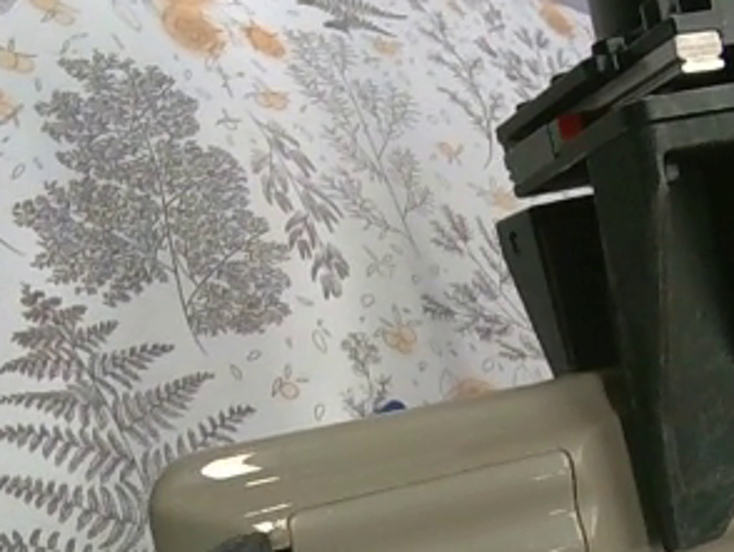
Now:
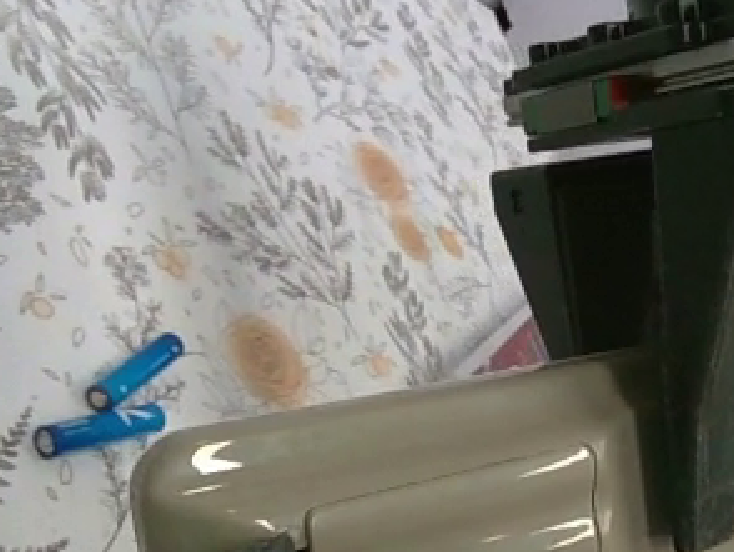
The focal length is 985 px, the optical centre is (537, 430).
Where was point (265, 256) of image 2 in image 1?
[486, 325]
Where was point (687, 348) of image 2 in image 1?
moved
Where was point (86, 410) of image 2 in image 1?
hidden
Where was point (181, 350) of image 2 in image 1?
hidden
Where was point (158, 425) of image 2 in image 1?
hidden
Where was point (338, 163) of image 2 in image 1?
hidden
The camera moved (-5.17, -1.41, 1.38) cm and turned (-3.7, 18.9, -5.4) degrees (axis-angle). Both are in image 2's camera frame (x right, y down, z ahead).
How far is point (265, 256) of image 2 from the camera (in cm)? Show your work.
In image 1: (486, 325)
Lens distortion: small
Corrected for the turn = (486, 325) rotated by (3.7, -18.9, 5.4) degrees = (155, 228)
Parallax in x = 155 − 265 = -110 px
Pixels from centre = 155 − 537 = -382 px
Depth = (focal length × move right − pixels from centre × move ahead) ÷ parallax = (985 × (-5.17) − (-382) × 1.38) ÷ (-110) = (-5092.45 − (-527.16)) ÷ (-110) = -4565.29 ÷ (-110) = 41.5 cm
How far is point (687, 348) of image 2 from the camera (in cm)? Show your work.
In image 1: it moved, so can't triangulate
Depth by eye ≈ 17.6 cm
